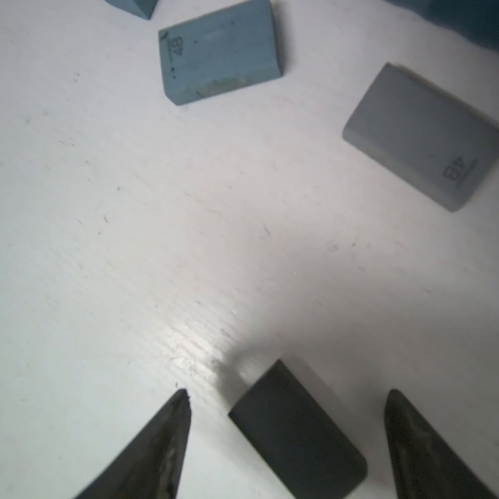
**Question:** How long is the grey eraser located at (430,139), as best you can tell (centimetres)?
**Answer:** 4.3 cm.

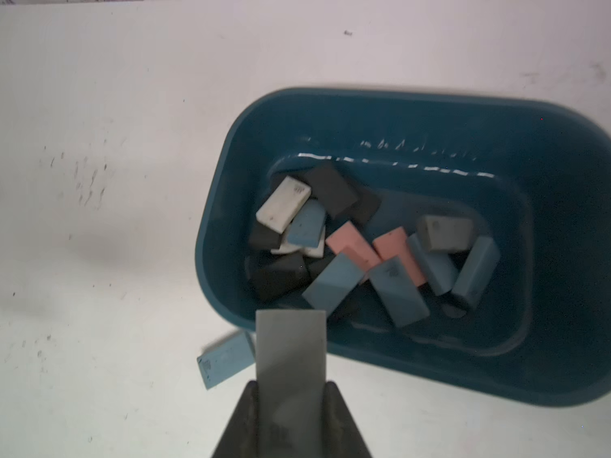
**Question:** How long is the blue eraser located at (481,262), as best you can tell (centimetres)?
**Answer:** 4.6 cm.

